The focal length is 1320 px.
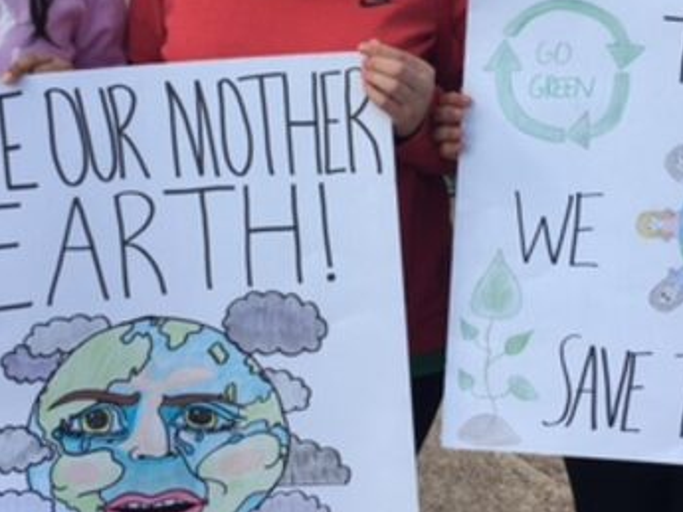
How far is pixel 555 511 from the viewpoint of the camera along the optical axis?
10.9 ft

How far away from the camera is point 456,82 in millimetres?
2045

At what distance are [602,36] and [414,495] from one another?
0.74 metres

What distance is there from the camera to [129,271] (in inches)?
74.0

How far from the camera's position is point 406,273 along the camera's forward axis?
2075mm

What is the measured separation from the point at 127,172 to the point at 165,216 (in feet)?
0.26

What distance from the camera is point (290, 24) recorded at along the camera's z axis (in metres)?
1.95

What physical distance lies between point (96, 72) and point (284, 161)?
29 centimetres

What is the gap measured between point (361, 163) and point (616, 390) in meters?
0.51

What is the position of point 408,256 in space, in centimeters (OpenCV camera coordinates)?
(11, 0, 207)

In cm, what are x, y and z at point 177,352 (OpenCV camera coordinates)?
(-23, 14, 191)

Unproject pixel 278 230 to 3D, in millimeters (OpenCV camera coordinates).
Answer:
(-89, -38, 1897)

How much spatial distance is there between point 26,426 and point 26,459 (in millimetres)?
49

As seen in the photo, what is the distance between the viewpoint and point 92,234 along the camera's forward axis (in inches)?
73.6

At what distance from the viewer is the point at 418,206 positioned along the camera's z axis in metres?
2.06

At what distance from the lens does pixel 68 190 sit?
6.07ft

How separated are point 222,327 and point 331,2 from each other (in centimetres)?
50

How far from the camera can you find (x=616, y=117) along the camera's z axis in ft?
6.24
